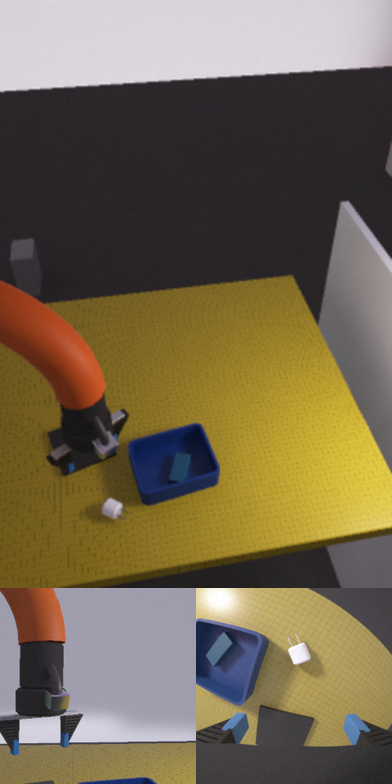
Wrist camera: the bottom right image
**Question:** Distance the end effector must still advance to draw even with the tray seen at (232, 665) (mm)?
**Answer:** Still 118 millimetres.

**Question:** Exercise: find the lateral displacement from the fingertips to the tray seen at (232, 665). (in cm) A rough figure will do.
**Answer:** 12 centimetres to the left, approximately.

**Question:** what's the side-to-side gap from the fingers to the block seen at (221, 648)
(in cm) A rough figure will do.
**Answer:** 13 centimetres to the left.

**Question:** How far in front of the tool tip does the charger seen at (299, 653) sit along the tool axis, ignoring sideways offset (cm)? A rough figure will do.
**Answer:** Still 9 centimetres.

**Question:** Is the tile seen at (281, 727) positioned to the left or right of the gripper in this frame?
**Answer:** It's left for the tile seen at (281, 727).

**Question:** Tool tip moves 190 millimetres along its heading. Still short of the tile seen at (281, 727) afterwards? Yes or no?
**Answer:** no

